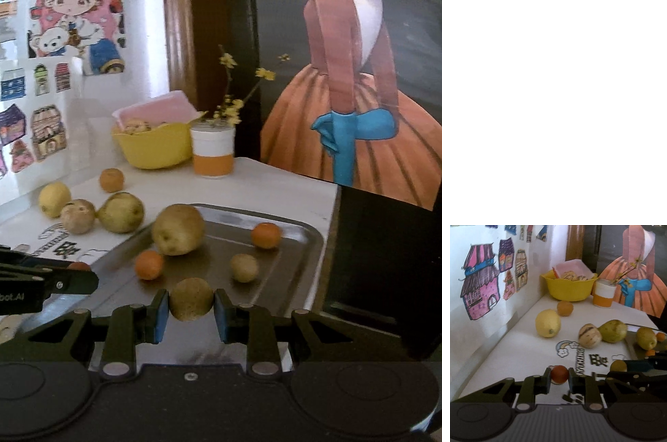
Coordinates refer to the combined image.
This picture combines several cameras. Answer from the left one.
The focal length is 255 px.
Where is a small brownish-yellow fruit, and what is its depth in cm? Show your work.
Location: (191, 298)
Edge pixels: (190, 277), (192, 320)
Apparent size = sqrt((192 - 190)^2 + (320 - 277)^2) = 43 px
Real size ≈ 2.4 cm
Depth = focal length * real size / apparent size = 255 * 2.4 / 43 = 14.2 cm
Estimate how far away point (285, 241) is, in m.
0.276
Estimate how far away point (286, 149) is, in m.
0.701
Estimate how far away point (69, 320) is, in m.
0.077
